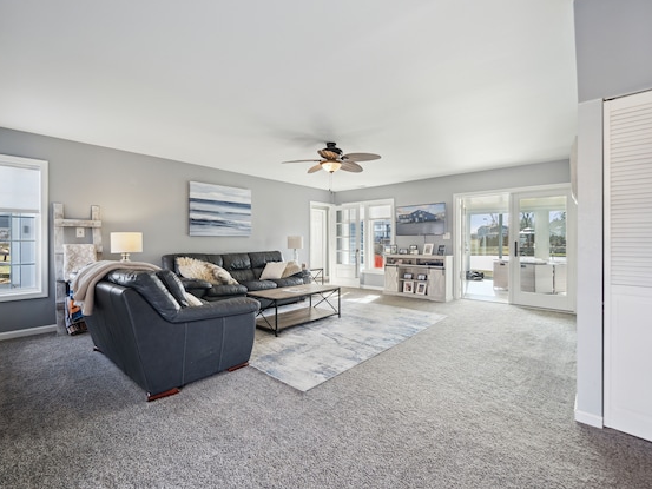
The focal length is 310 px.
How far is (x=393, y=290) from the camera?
6.87 m

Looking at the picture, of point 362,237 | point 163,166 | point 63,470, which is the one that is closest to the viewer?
point 63,470

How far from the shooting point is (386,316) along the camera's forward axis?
15.8ft

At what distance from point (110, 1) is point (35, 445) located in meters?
2.59

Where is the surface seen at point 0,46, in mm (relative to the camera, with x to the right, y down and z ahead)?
(-2309, -1404, 2200)

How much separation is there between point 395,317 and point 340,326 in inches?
40.3

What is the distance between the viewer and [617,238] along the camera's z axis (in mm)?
1855

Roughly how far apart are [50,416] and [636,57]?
4.22 m

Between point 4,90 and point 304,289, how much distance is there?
377 cm

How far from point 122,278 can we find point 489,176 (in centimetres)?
604

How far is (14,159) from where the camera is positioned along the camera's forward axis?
3764mm

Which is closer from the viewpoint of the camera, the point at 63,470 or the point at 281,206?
the point at 63,470

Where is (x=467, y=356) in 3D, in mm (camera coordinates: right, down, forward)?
(1443, 1146, 3201)

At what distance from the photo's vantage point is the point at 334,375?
107 inches

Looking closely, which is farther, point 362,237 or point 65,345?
point 362,237

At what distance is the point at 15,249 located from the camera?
12.8 feet

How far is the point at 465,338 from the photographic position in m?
3.77

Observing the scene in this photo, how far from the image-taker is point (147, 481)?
152 cm

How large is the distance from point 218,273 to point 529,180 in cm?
552

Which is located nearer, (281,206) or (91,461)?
(91,461)

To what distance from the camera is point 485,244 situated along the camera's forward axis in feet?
28.2

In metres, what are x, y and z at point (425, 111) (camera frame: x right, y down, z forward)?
(1.04, -1.39, 3.29)

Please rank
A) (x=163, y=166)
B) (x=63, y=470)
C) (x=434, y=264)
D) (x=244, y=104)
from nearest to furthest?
(x=63, y=470)
(x=244, y=104)
(x=163, y=166)
(x=434, y=264)
